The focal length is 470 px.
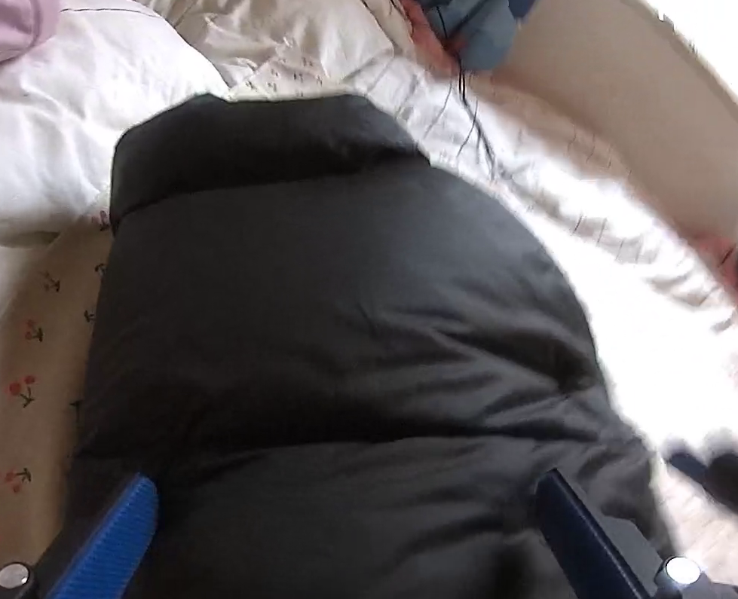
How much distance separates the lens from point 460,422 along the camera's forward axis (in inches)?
4.43

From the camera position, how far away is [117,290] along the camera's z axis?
142 millimetres

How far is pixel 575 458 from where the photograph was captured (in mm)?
120

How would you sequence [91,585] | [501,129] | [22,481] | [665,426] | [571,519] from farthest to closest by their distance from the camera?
[501,129], [665,426], [22,481], [571,519], [91,585]

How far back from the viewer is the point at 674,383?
1.777 feet

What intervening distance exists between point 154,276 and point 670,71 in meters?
1.225

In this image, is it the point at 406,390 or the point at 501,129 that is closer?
the point at 406,390

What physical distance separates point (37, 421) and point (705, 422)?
0.740m

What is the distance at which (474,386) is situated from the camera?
0.394 ft

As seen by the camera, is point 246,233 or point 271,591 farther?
point 246,233

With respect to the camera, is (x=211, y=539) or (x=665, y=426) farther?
(x=665, y=426)

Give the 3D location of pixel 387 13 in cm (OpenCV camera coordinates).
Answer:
(3.7, -49.3, 68.4)

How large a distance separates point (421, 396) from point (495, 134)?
0.713 m

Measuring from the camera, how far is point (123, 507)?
8.0cm

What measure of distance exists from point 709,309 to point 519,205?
54.5 centimetres

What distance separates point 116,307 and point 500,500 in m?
0.129

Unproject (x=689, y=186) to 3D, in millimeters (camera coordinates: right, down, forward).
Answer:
(889, -339, 1039)

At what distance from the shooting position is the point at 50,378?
17.1 cm

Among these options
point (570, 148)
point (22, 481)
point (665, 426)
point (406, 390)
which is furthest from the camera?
point (570, 148)

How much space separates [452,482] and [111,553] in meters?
0.078

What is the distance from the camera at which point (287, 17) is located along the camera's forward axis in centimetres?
54.0

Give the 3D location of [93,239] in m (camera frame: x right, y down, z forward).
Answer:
(-0.153, -0.038, 0.226)

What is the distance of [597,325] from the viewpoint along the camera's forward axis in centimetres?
52.7
